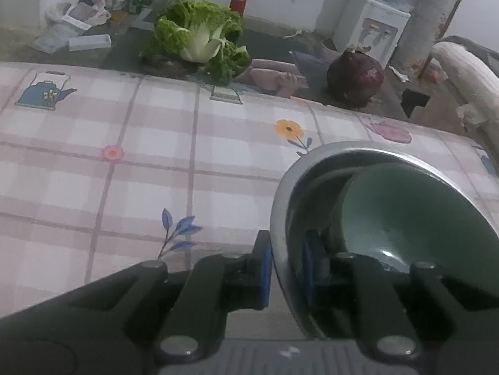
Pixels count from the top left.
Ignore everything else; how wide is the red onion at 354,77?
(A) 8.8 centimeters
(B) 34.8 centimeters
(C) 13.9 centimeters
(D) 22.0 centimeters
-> A
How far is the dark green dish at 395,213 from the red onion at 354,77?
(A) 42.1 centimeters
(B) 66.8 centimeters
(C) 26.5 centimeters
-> A
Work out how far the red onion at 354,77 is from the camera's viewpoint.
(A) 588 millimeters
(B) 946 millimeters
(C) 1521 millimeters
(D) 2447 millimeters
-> A
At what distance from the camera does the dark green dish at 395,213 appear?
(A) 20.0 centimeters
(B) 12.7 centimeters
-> A
